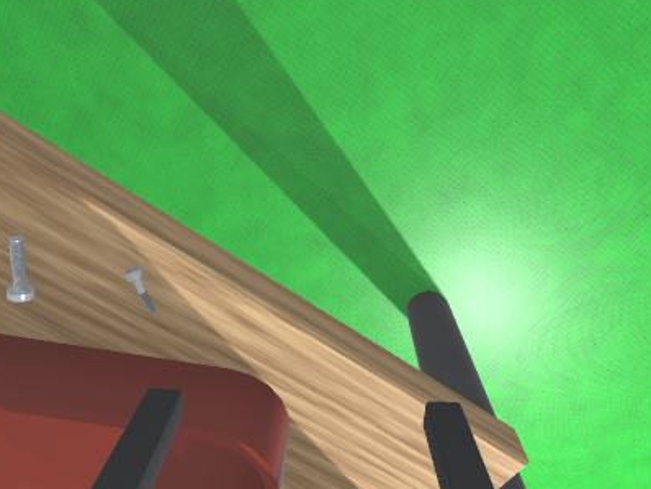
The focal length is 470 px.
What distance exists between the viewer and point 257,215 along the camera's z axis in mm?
939

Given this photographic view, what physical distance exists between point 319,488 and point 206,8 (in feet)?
2.59

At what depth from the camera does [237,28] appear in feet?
2.70

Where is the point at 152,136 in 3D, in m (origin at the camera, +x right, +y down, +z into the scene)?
(-0.323, -0.201, 0.893)

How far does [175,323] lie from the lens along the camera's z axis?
233 mm

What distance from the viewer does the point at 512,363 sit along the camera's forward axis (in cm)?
103.5

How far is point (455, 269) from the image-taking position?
3.155 ft

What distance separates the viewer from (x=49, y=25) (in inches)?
32.80

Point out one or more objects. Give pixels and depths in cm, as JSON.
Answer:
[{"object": "bolt", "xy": [141, 288], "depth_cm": 22.1}, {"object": "tray", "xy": [41, 470], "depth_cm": 26.9}]

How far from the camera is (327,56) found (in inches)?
32.78

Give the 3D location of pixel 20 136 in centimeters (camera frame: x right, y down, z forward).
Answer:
(-14.1, -5.0, 22.0)

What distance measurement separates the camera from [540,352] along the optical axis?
3.353ft

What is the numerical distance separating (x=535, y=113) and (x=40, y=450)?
0.87m

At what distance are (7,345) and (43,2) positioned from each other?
2.673 feet

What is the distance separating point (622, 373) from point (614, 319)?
142 mm
